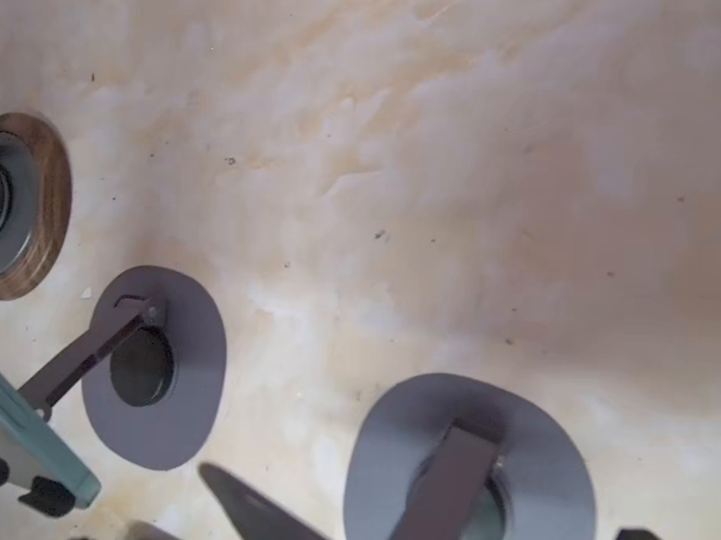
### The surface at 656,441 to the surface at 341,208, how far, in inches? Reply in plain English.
Between the surface at 656,441 and the surface at 341,208, the distance is 5.0 inches.

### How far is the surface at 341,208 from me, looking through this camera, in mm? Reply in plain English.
The camera sees the surface at 341,208 at a depth of 206 millimetres.

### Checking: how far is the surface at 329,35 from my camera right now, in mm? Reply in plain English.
Along the camera's viewing axis, the surface at 329,35 is 214 millimetres out.

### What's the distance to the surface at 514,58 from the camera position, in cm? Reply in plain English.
Along the camera's viewing axis, the surface at 514,58 is 18.3 centimetres out.

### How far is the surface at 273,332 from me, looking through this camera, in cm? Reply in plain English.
The surface at 273,332 is at a depth of 21.4 centimetres.

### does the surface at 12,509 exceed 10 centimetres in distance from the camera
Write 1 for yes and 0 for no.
1

